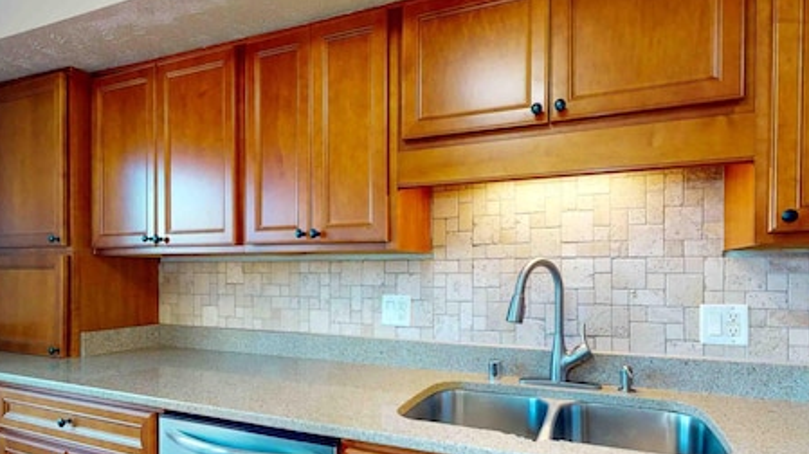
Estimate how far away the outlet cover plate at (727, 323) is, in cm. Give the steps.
Edge pixels: (698, 325), (749, 325)
Real size ≈ 14.5 cm
Size in pixels = 749 − 698 = 51 px
Focal length ≈ 510 px
Depth = focal length × real size ÷ size in pixels = 510 × 14.5 ÷ 51 = 145.0 cm
